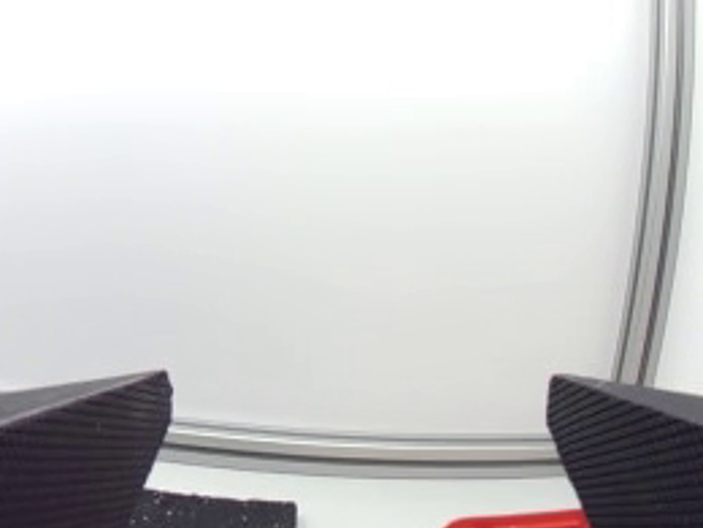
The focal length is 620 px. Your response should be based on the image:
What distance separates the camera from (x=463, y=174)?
0.626 meters

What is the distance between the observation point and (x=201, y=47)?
0.586 m

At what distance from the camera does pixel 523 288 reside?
65.2 cm

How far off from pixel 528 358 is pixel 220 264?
353 mm

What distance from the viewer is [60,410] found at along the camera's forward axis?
2.75 inches

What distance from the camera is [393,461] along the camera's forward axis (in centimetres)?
63.7

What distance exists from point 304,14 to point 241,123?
0.418ft

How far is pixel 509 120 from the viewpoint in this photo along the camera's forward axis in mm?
618

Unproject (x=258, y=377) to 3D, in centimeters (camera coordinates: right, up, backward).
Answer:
(-10.1, -12.4, -65.5)

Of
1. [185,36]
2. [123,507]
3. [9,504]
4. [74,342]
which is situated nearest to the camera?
[9,504]

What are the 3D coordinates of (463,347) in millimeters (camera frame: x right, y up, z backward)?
(122, -92, -660)

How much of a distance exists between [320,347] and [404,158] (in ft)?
0.714

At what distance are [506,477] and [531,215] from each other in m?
0.291

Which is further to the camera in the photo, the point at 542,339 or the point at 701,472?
the point at 542,339

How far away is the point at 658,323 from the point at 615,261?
0.087 meters

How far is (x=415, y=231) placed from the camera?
0.634m

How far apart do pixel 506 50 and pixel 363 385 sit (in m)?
0.390

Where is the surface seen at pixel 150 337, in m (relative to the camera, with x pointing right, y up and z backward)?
(-0.218, -0.081, -0.641)

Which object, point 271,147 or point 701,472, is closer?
point 701,472

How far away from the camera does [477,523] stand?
34.4 centimetres

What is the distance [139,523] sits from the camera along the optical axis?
47.5cm

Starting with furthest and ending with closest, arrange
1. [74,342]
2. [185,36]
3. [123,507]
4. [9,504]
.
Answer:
1. [74,342]
2. [185,36]
3. [123,507]
4. [9,504]
